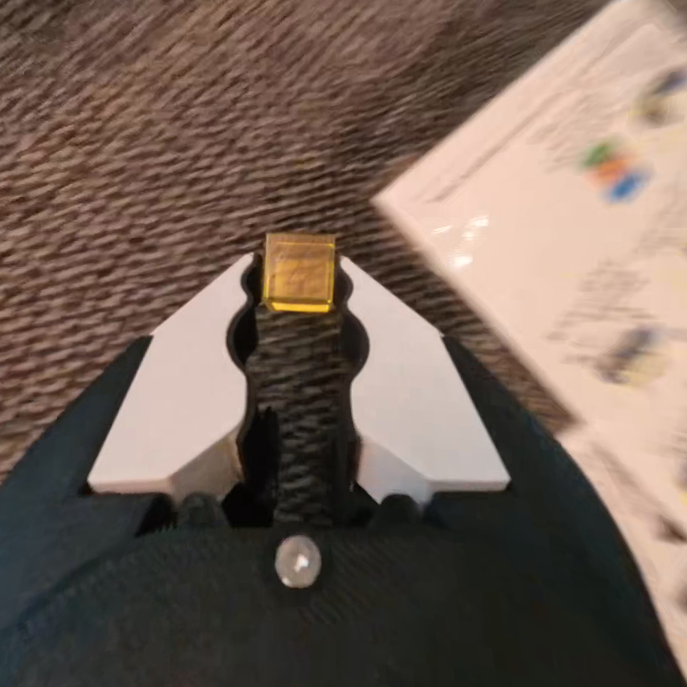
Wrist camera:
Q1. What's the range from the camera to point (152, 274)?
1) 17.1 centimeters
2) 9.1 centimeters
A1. 1)

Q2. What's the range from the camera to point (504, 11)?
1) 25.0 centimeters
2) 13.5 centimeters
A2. 1)

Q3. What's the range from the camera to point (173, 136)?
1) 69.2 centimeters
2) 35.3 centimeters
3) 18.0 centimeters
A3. 3)

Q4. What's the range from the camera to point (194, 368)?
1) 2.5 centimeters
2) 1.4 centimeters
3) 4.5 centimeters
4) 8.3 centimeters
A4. 4)

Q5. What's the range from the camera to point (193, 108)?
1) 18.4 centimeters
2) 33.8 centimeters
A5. 1)

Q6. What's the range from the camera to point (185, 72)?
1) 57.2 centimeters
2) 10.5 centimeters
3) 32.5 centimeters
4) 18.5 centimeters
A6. 4)

